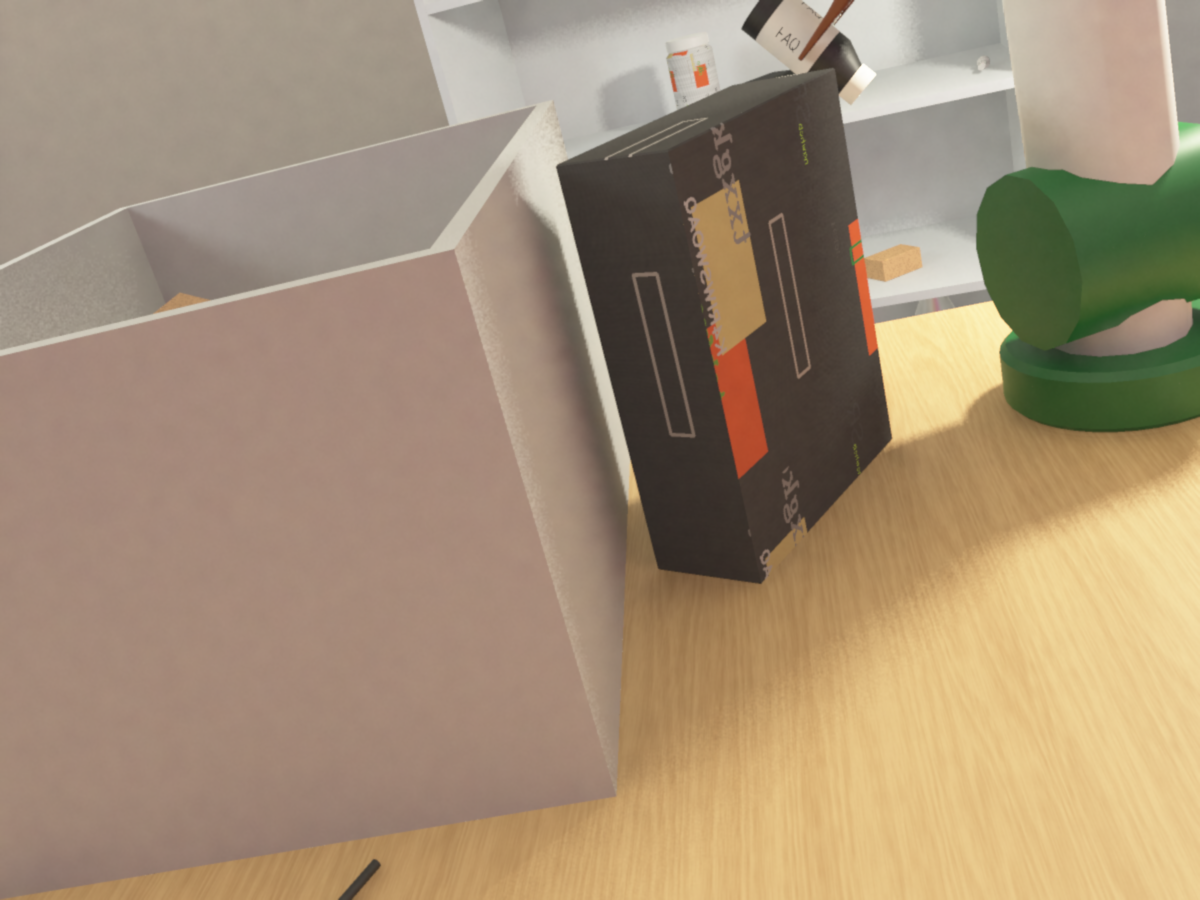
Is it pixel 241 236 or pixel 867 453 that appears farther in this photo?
pixel 241 236

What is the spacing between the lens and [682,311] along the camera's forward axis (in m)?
0.510

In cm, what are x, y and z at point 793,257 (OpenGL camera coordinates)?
(9.6, 9.5, -56.5)

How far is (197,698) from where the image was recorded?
432 millimetres

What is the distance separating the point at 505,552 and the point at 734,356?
17.6cm

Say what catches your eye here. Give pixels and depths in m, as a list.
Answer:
- bottle [793,34]: 0.892 m

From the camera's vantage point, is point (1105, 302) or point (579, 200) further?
point (1105, 302)

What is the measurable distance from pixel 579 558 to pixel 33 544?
0.204 meters

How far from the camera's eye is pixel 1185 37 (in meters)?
2.526

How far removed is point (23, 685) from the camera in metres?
0.432

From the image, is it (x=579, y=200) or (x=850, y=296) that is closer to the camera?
(x=579, y=200)

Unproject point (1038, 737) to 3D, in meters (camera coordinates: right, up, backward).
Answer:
(0.159, -0.104, -0.416)

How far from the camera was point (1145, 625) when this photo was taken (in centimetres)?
45.9

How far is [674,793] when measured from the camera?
17.15 inches

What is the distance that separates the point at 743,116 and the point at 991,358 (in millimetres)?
306

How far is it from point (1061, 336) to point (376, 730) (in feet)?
1.338

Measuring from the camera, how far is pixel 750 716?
18.38 inches

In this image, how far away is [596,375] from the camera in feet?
2.144
